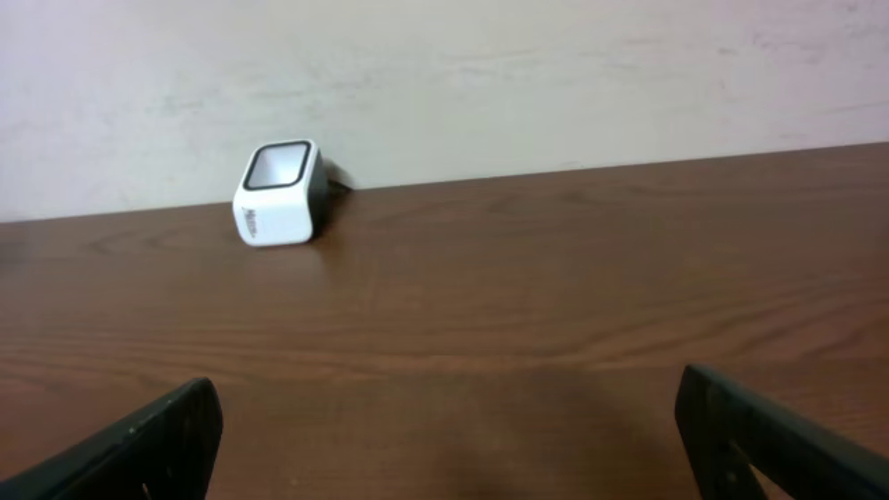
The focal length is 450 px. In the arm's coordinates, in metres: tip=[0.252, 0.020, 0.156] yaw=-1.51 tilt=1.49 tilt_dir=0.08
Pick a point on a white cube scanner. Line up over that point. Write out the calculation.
White cube scanner: pixel (279, 206)
Spot straight below the gripper: below the image
Error right in the image ≈ -0.188 m
Error up in the image ≈ 0.368 m
Image right, in the arm's axes = (cos(yaw), sin(yaw)) = (cos(-1.51), sin(-1.51)) = (0.061, -0.998)
Image up, in the arm's axes = (-sin(yaw), cos(yaw)) = (0.998, 0.061)
Move = error right * image right + error up * image up = -0.188 * (0.061, -0.998) + 0.368 * (0.998, 0.061) = (0.356, 0.210) m
Target = tip + move = (0.252, 0.020) + (0.356, 0.210) = (0.608, 0.230) m
Length of the move = sqrt(0.356^2 + 0.210^2) = 0.413 m
Already lined up (within 0.02 m)? 0.413 >= 0.02, so no
